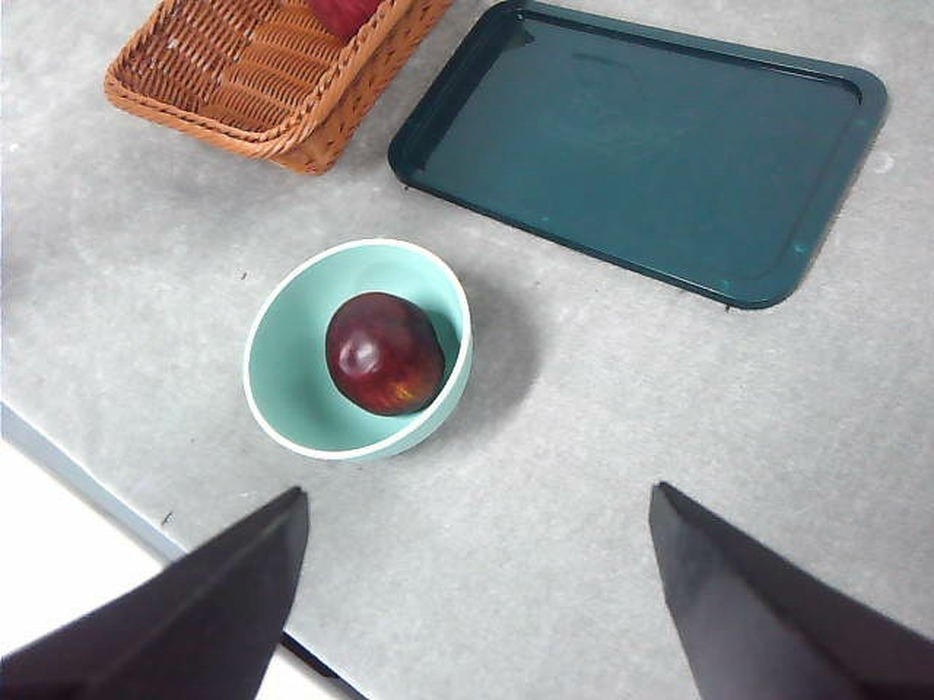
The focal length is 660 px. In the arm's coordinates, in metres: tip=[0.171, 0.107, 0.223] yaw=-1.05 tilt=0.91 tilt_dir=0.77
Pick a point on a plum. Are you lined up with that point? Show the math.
Plum: pixel (383, 352)
Spot straight below the gripper: (611, 625)
Offset right in the picture ≈ -0.093 m
Offset up in the picture ≈ 0.118 m
Picture right, in the arm's axes = (cos(yaw), sin(yaw)) = (cos(-1.05), sin(-1.05)) = (0.498, -0.867)
Picture up, in the arm's axes = (-sin(yaw), cos(yaw)) = (0.867, 0.498)
Move = offset right × picture right + offset up × picture up = -0.093 × (0.498, -0.867) + 0.118 × (0.867, 0.498) = (0.056, 0.139) m
Goal = tip + move = (0.171, 0.107) + (0.056, 0.139) = (0.227, 0.246) m
Length of the move = √(0.056² + 0.139²) = 0.150 m
Lined up (within 0.02 m)? 0.150 ≥ 0.02, so no
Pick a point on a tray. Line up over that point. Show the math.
Tray: pixel (650, 146)
Spot straight below the gripper: (611, 625)
Offset right in the picture ≈ 0.047 m
Offset up in the picture ≈ 0.263 m
Picture right, in the arm's axes = (cos(yaw), sin(yaw)) = (cos(-1.05), sin(-1.05)) = (0.498, -0.867)
Picture up, in the arm's axes = (-sin(yaw), cos(yaw)) = (0.867, 0.498)
Move = offset right × picture right + offset up × picture up = 0.047 × (0.498, -0.867) + 0.263 × (0.867, 0.498) = (0.251, 0.090) m
Goal = tip + move = (0.171, 0.107) + (0.251, 0.090) = (0.422, 0.197) m
Length of the move = √(0.251² + 0.090²) = 0.267 m
Lined up already (within 0.02 m)? 0.267 ≥ 0.02, so no
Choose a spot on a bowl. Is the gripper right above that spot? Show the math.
Bowl: pixel (279, 366)
Spot straight below the gripper: (611, 625)
Offset right in the picture ≈ -0.159 m
Offset up in the picture ≈ 0.125 m
Picture right, in the arm's axes = (cos(yaw), sin(yaw)) = (cos(-1.05), sin(-1.05)) = (0.498, -0.867)
Picture up, in the arm's axes = (-sin(yaw), cos(yaw)) = (0.867, 0.498)
Move = offset right × picture right + offset up × picture up = -0.159 × (0.498, -0.867) + 0.125 × (0.867, 0.498) = (0.029, 0.200) m
Goal = tip + move = (0.171, 0.107) + (0.029, 0.200) = (0.200, 0.307) m
Length of the move = √(0.029² + 0.200²) = 0.202 m
Lined up (within 0.02 m)? 0.202 ≥ 0.02, so no
